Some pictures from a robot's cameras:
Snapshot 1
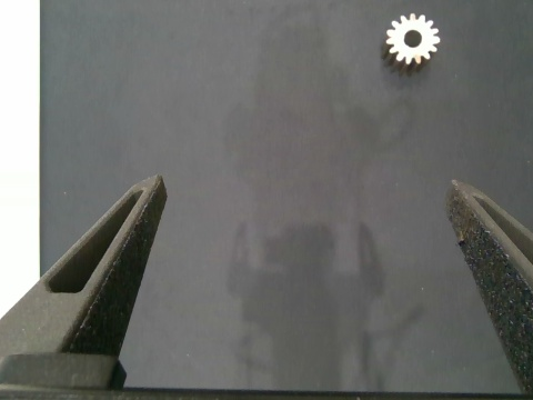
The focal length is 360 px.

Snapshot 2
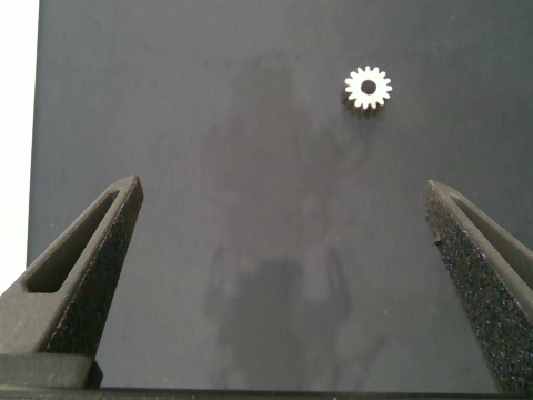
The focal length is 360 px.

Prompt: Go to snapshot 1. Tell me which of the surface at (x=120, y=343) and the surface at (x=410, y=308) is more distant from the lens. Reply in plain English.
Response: Comparing the surface at (x=120, y=343) with the surface at (x=410, y=308), the object at greater depth is the surface at (x=410, y=308).

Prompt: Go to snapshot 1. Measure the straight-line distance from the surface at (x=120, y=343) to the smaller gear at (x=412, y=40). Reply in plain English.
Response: The vector from the surface at (x=120, y=343) to the smaller gear at (x=412, y=40) has a length of 31.3 centimeters.

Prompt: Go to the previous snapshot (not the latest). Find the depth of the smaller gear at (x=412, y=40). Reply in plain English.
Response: The smaller gear at (x=412, y=40) has a depth from the camera of 29.8 centimeters.

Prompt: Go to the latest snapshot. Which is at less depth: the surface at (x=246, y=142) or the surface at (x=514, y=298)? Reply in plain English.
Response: Of the surface at (x=514, y=298) and the surface at (x=246, y=142), the one nearer the lens is the surface at (x=514, y=298).

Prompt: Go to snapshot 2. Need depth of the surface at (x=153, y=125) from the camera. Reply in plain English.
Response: Measured from the camera, the surface at (x=153, y=125) is 36.8 centimeters away.

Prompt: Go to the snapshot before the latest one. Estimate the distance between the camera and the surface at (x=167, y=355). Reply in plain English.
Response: The surface at (x=167, y=355) has a depth from the camera of 33.2 centimeters.

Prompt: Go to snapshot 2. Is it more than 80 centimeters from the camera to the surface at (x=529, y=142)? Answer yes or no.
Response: No.

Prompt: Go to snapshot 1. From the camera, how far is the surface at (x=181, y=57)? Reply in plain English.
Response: From where the picture was taken, the surface at (x=181, y=57) is about 33.9 centimeters away.

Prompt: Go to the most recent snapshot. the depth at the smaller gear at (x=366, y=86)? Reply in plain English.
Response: Judging by eye, the smaller gear at (x=366, y=86) is 34.6 centimeters from the camera.

